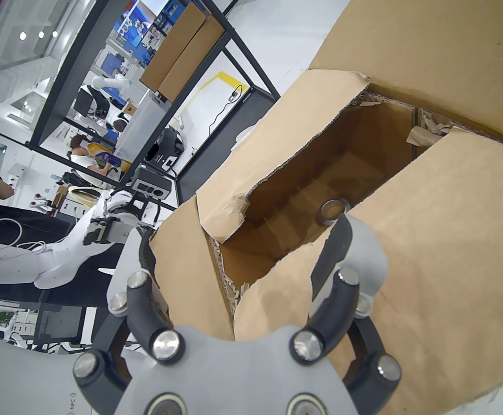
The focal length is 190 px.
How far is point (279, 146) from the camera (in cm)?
21.0
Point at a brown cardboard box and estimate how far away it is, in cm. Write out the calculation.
Position in the image: (189, 22)
Opposite edges: (163, 40), (181, 52)
Size in the image = √((181 - 163)² + (52 - 40)²) = 22 px
Actual size ≈ 7.3 cm
Distance from the camera = focal length · actual size / size in the image = 190 · 7.3 / 22 = 63.0 cm
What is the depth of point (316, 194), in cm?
34.0
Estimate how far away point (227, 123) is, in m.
1.074
